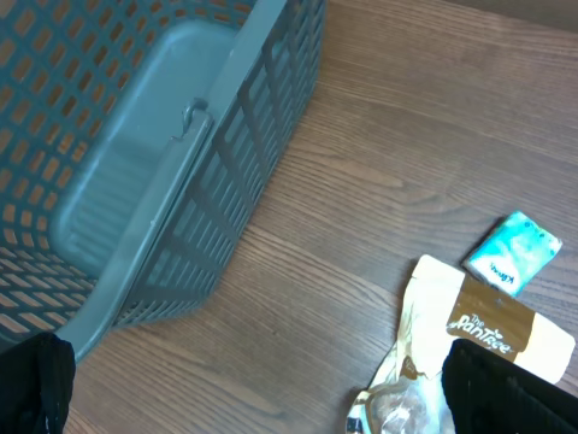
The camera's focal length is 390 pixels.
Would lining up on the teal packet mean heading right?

yes

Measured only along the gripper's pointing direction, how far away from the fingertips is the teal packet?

~25.6 centimeters

